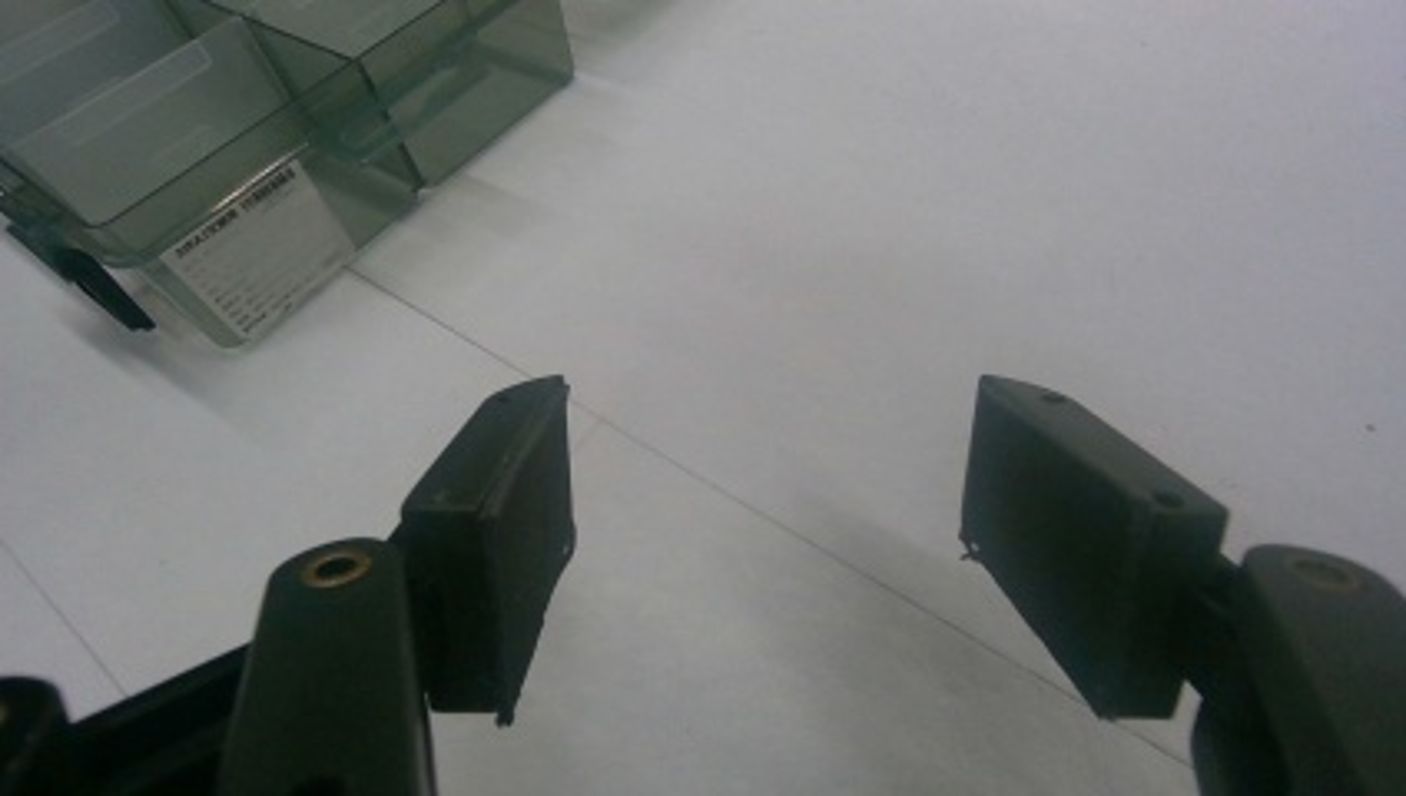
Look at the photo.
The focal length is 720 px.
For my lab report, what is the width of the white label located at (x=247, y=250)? 3 cm
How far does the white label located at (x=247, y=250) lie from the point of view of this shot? 16 cm
